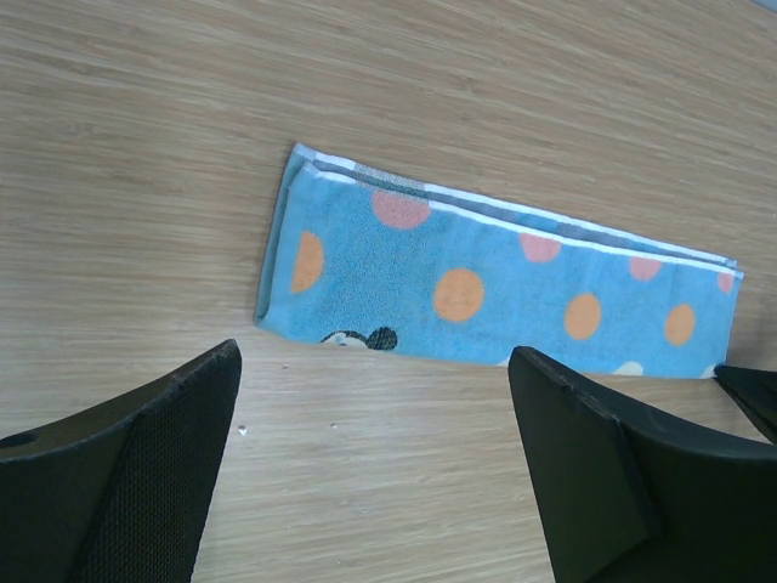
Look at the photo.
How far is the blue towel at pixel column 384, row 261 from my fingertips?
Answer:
About 8.0 in
